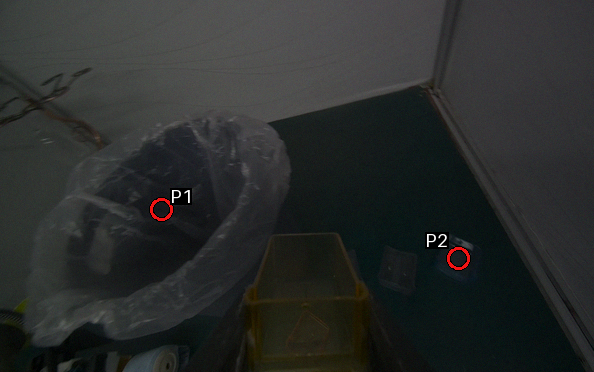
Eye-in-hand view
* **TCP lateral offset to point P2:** right 26.9 cm
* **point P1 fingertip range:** 30.5 cm
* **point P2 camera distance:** 37.0 cm
